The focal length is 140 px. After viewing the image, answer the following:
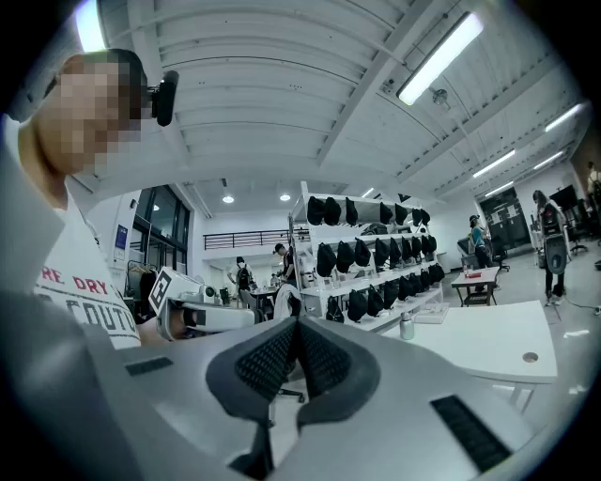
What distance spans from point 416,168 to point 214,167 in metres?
3.489

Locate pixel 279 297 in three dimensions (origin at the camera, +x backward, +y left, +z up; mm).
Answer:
(-1264, 198, -476)

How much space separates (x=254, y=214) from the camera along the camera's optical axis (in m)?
6.238

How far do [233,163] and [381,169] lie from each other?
104.29 inches

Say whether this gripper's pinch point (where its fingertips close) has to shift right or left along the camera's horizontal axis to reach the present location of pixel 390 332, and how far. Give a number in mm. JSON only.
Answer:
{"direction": "right", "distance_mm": 504}

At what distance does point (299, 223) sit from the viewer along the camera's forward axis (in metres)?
1.780

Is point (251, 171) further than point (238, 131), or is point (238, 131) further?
point (251, 171)

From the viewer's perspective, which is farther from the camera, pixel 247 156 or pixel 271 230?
pixel 271 230

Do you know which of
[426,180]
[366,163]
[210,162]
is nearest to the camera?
[210,162]

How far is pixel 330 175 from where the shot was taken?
2.292 m

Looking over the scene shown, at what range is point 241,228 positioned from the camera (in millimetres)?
6144

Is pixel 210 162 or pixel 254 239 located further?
pixel 254 239

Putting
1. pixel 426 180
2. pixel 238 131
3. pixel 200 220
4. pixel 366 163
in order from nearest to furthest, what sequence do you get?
pixel 238 131 < pixel 366 163 < pixel 426 180 < pixel 200 220

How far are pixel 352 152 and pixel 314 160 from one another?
0.633 meters

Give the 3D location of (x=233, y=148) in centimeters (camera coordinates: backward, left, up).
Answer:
(-156.7, 89.3, 128.7)

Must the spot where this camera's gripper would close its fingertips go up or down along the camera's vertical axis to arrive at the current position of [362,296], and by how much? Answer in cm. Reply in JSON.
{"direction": "down", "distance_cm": 34.3}

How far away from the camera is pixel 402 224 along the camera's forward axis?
1504 mm

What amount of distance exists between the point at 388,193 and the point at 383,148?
1.299 meters

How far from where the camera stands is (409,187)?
3.020 metres

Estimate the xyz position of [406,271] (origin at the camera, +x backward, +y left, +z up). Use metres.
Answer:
(-1.320, -1.139, -0.282)

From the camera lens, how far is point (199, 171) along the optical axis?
5.091 ft

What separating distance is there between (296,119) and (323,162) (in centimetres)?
70.2

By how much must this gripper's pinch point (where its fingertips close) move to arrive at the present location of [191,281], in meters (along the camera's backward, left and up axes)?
(-0.089, 0.172, -0.005)

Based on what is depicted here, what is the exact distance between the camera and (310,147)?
1.799 meters

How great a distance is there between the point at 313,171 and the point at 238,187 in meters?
3.826

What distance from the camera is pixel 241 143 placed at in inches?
59.72

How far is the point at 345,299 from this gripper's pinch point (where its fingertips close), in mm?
2042
